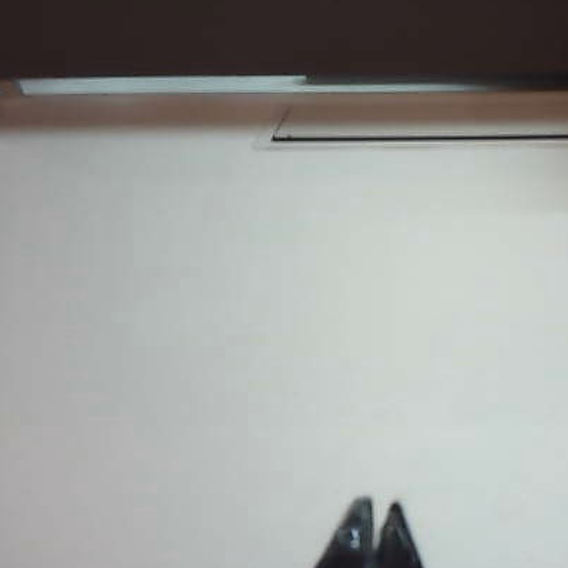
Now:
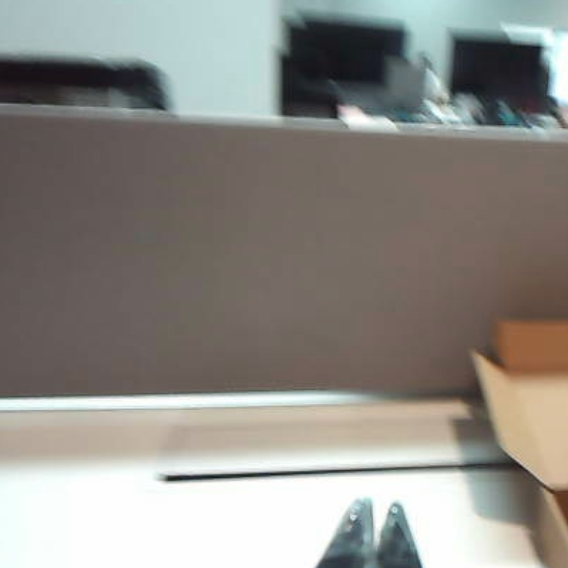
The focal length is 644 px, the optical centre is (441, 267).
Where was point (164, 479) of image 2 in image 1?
[268, 141]
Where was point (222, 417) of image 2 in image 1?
[330, 100]
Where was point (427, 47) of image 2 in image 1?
out of view
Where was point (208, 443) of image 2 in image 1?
[316, 116]
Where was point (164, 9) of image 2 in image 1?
out of view
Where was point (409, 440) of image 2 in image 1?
[538, 117]
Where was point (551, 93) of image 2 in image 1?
out of view
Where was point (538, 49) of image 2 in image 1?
out of view
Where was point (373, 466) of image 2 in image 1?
[498, 134]
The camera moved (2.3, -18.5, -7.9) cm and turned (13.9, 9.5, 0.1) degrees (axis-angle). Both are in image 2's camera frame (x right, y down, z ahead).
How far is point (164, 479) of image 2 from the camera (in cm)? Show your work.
Match in image 1: (268, 141)
Lens distortion: small
Without the rotation = (268, 141) rotated by (-13.9, -9.5, -0.1) degrees = (151, 297)
Parallax in y = 297 − 479 = -182 px
Pixels from centre = 297 − 267 = 30 px
Depth = (focal length × move down − pixels from centre × move ahead) ÷ parallax = (644 × (-18.5) − 30 × (-7.9)) ÷ (-182) = (-11914 − (-237)) ÷ (-182) = -11677 ÷ (-182) = 64.2 cm
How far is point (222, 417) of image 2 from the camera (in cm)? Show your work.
Match in image 1: (330, 100)
Lens distortion: small
Without the rotation = (330, 100) rotated by (-13.9, -9.5, -0.1) degrees = (221, 257)
Parallax in y = 257 − 417 = -160 px
Pixels from centre = 257 − 267 = -10 px
Depth = (focal length × move down − pixels from centre × move ahead) ÷ parallax = (644 × (-18.5) − (-10) × (-7.9)) ÷ (-160) = (-11914 − 79) ÷ (-160) = -11993 ÷ (-160) = 75.0 cm
